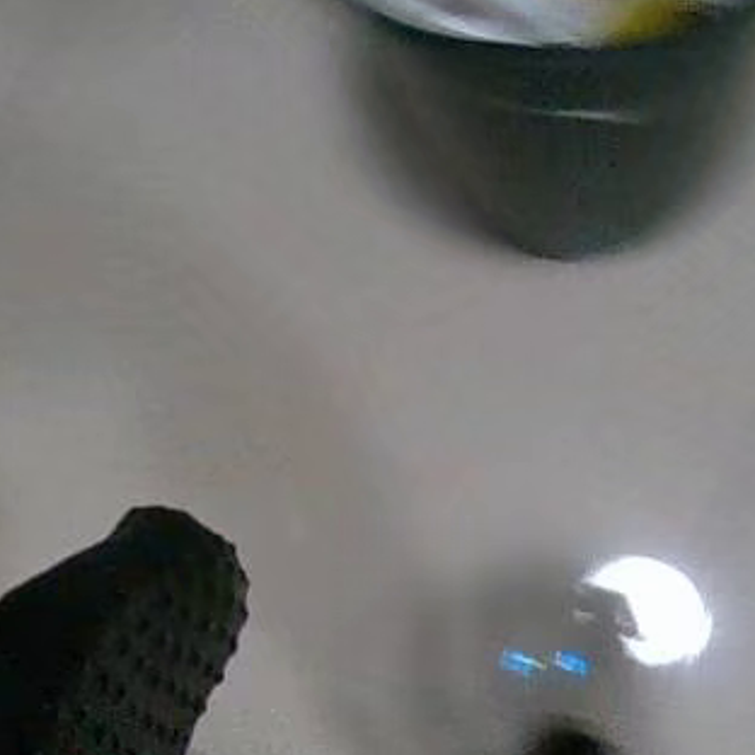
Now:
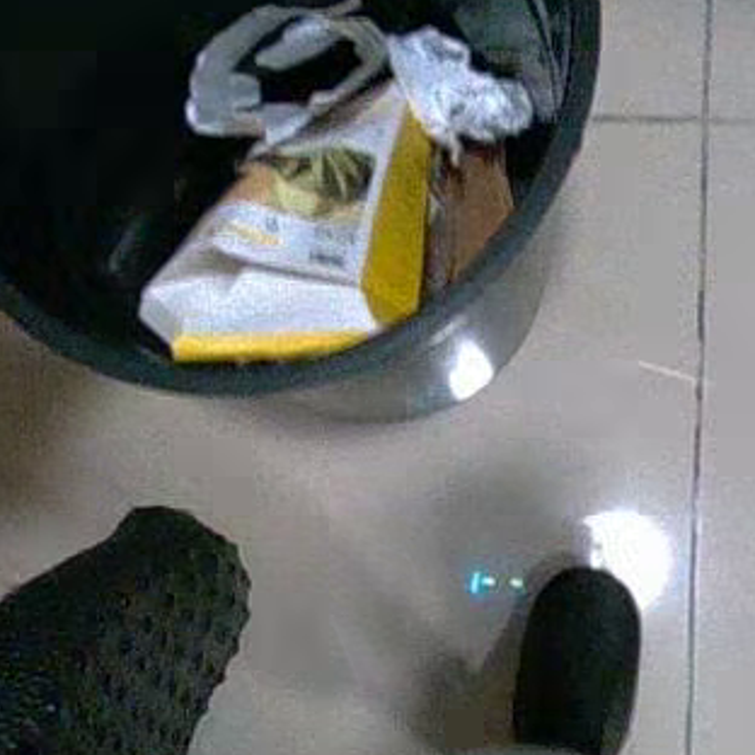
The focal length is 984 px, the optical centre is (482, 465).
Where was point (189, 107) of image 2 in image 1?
out of view
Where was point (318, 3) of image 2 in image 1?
out of view
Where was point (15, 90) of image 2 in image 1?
out of view
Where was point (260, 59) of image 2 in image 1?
out of view
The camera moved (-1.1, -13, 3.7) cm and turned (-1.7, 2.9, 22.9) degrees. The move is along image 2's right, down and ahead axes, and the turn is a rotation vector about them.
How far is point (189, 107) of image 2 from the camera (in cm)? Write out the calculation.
Match in image 1: out of view, so can't triangulate
Depth by eye ≈ 47.8 cm
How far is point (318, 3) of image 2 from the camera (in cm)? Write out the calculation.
Match in image 1: out of view, so can't triangulate
Depth by eye ≈ 49.8 cm
